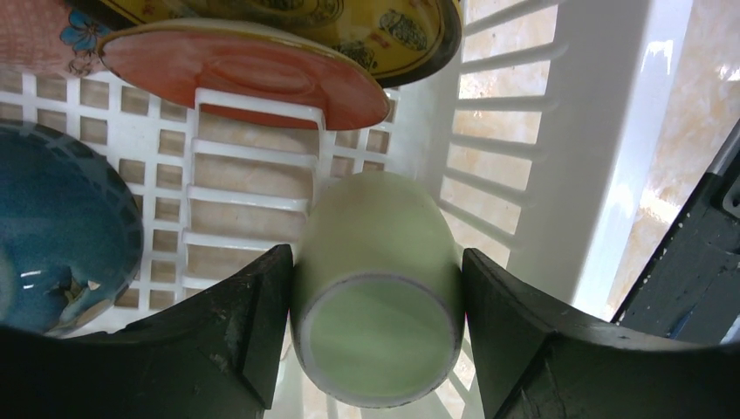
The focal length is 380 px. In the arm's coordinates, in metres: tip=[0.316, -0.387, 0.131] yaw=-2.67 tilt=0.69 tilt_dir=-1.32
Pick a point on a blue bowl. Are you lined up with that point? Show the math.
Blue bowl: at (70, 218)
Where the gripper would land, going straight down: (376, 258)
Offset right in the picture ≈ -0.138 m
Offset up in the picture ≈ 0.010 m
Picture right, in the arm's axes = (cos(yaw), sin(yaw)) = (cos(-2.67), sin(-2.67)) = (-0.891, -0.454)
Picture up, in the arm's axes = (-sin(yaw), cos(yaw)) = (0.454, -0.891)
Move = offset right · picture right + offset up · picture up = -0.138 · (-0.891, -0.454) + 0.010 · (0.454, -0.891) = (0.127, 0.054) m
Target = tip + move = (0.316, -0.387) + (0.127, 0.054) = (0.443, -0.333) m
Distance to move = √(0.127² + 0.054²) = 0.138 m
Lined up (within 0.02 m)? 0.138 ≥ 0.02, so no
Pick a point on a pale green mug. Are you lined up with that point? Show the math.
Pale green mug: at (376, 305)
Where the gripper would land, going straight down: (376, 258)
Offset right in the picture ≈ -0.007 m
Offset up in the picture ≈ -0.002 m
Picture right, in the arm's axes = (cos(yaw), sin(yaw)) = (cos(-2.67), sin(-2.67)) = (-0.891, -0.454)
Picture up, in the arm's axes = (-sin(yaw), cos(yaw)) = (0.454, -0.891)
Move = offset right · picture right + offset up · picture up = -0.007 · (-0.891, -0.454) + (-0.002) · (0.454, -0.891) = (0.005, 0.005) m
Target = tip + move = (0.316, -0.387) + (0.005, 0.005) = (0.321, -0.382) m
Distance to move = √(0.005² + 0.005²) = 0.007 m
Lined up (within 0.02 m)? 0.007 < 0.02, so yes
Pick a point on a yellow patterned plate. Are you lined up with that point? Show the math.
Yellow patterned plate: at (399, 35)
Where the gripper would land, going straight down: (376, 258)
Offset right in the picture ≈ 0.015 m
Offset up in the picture ≈ 0.090 m
Picture right, in the arm's axes = (cos(yaw), sin(yaw)) = (cos(-2.67), sin(-2.67)) = (-0.891, -0.454)
Picture up, in the arm's axes = (-sin(yaw), cos(yaw)) = (0.454, -0.891)
Move = offset right · picture right + offset up · picture up = 0.015 · (-0.891, -0.454) + 0.090 · (0.454, -0.891) = (0.027, -0.087) m
Target = tip + move = (0.316, -0.387) + (0.027, -0.087) = (0.343, -0.474) m
Distance to move = √(0.027² + (-0.087)²) = 0.091 m
Lined up (within 0.02 m)? 0.091 ≥ 0.02, so no
